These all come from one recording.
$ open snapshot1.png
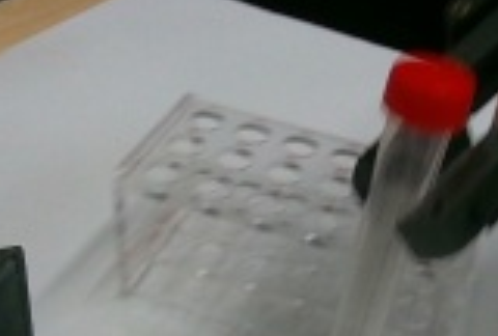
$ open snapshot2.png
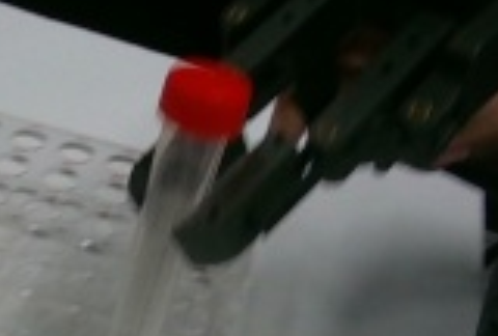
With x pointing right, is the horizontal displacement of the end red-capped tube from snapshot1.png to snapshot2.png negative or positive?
Negative
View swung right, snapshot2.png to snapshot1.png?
No
